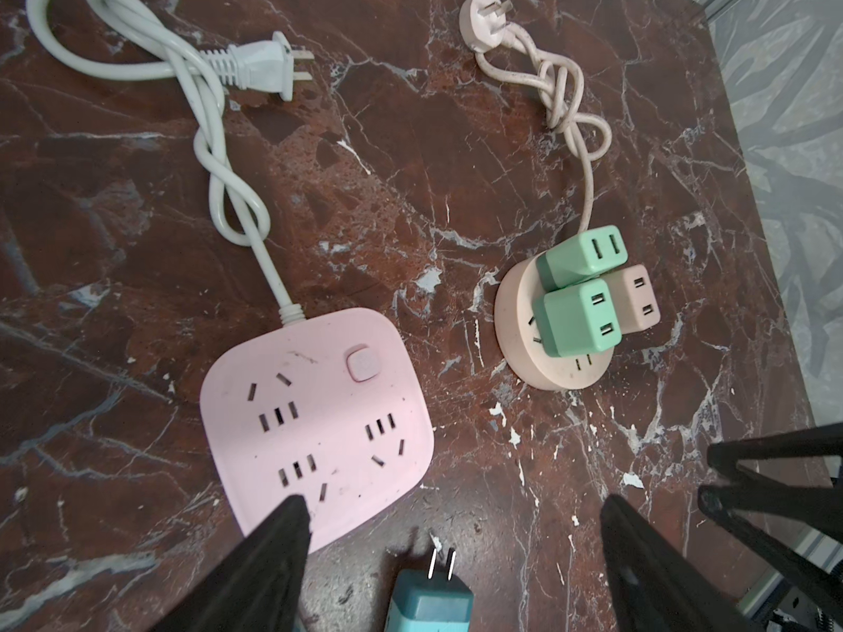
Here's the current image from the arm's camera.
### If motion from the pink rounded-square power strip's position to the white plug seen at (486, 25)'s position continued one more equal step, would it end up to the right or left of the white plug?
right

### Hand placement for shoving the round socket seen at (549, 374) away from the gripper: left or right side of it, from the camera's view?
left

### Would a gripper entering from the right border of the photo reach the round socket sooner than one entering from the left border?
yes

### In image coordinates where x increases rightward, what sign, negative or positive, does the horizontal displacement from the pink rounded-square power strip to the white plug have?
positive

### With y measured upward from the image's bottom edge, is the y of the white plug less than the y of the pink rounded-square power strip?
no

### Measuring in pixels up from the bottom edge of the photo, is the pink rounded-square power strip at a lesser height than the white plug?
yes

